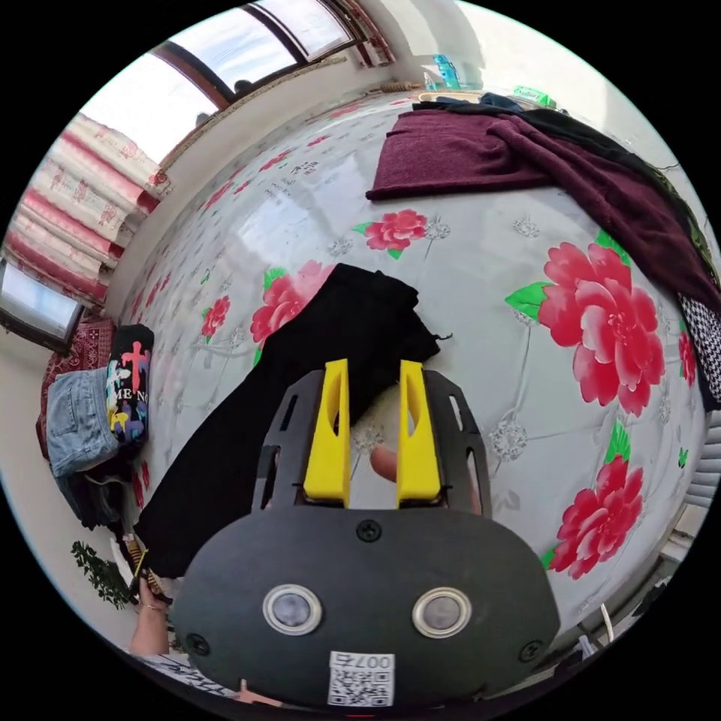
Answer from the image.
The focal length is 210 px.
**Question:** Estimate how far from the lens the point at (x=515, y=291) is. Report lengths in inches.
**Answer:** Depth: 7.7 in.

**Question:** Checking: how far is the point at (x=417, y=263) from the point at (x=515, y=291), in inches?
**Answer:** Roughly 4.9 in.

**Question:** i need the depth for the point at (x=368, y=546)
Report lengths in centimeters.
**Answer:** I'd say 4.1 cm.

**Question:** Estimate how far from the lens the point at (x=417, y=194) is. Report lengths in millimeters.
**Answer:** Maybe 280 mm.

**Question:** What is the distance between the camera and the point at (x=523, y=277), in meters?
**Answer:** That's 0.195 m.

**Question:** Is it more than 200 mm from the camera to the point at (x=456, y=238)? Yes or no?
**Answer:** yes

